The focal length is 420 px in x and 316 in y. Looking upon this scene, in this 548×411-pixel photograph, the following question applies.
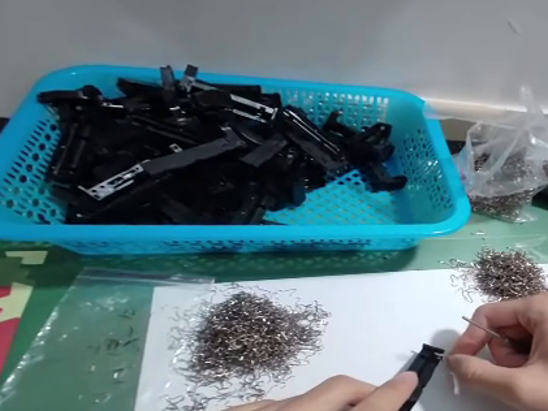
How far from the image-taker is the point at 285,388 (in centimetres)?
23.4

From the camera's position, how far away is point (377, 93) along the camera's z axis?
1.240ft

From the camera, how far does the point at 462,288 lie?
276mm

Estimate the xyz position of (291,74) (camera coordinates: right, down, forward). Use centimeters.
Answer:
(2.0, -14.1, 38.2)

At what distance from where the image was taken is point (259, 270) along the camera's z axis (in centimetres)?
30.3

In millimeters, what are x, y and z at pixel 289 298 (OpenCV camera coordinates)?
(10, 82, 281)

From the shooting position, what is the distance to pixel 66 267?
312 mm

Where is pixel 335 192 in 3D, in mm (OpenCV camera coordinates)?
(51, -15, 359)

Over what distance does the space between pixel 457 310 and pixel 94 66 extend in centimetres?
34.0

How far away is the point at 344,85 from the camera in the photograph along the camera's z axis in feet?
1.256

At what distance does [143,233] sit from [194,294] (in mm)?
59

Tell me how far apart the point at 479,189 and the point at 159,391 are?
29.4 cm

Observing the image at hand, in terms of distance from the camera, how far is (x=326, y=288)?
0.935 ft

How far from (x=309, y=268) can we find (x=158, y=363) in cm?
11.6

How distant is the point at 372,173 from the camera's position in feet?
1.201

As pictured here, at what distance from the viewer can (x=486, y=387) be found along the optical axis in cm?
17.2

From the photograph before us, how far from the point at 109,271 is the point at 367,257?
0.164 meters
